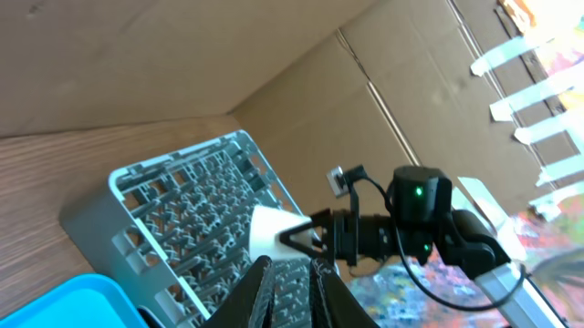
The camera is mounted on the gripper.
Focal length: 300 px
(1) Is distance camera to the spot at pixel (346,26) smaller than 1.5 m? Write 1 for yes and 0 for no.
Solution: 1
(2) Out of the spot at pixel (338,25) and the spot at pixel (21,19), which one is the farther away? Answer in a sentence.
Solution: Between the spot at pixel (338,25) and the spot at pixel (21,19), the object deeper in the scene is the spot at pixel (338,25).
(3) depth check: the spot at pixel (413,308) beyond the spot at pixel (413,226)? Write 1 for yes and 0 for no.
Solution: 1
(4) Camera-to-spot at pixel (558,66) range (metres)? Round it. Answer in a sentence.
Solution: The spot at pixel (558,66) is at a depth of 0.83 m.
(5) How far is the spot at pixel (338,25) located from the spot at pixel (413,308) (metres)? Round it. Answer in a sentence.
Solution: The spot at pixel (338,25) and the spot at pixel (413,308) sit about 1.05 m from each other.
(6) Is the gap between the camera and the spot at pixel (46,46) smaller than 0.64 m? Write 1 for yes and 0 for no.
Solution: 1
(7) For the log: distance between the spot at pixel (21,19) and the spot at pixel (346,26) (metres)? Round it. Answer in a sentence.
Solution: The real-world distance between the spot at pixel (21,19) and the spot at pixel (346,26) is approximately 0.85 m.
